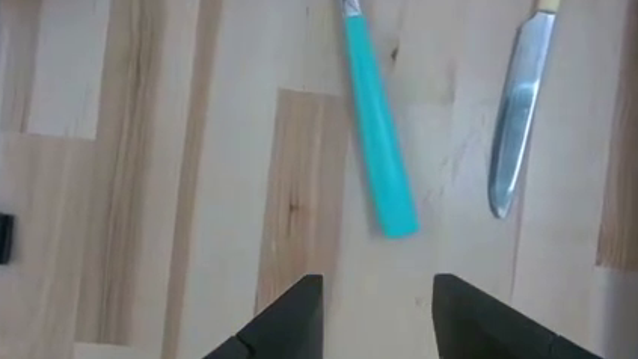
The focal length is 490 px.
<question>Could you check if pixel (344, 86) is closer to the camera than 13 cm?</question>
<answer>no</answer>
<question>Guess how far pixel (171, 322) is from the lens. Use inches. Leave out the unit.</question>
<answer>9.4</answer>
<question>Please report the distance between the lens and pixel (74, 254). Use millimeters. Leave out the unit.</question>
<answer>238</answer>
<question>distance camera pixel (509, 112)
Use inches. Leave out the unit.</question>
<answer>9.8</answer>
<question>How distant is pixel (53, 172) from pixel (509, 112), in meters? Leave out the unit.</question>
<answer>0.227</answer>
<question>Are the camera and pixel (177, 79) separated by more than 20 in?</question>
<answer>no</answer>
